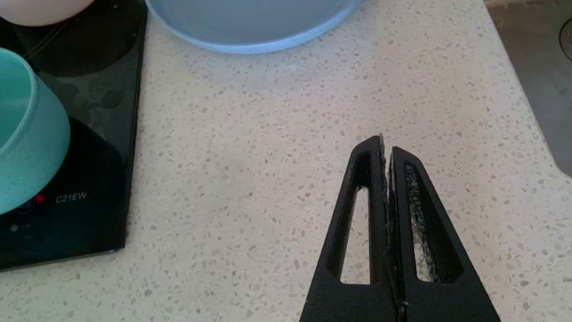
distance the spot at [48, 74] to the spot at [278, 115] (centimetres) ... 20
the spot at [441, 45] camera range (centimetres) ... 34
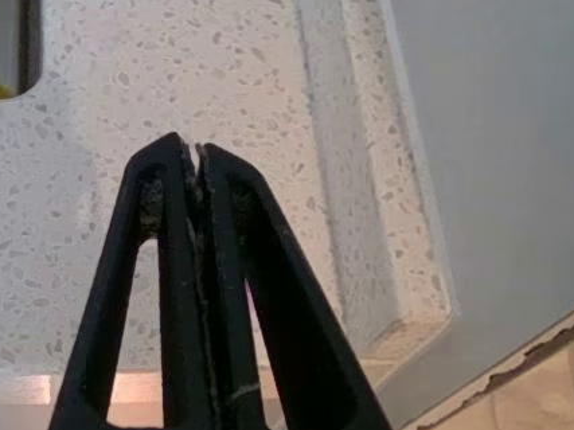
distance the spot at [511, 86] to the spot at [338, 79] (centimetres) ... 7
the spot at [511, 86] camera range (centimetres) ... 22
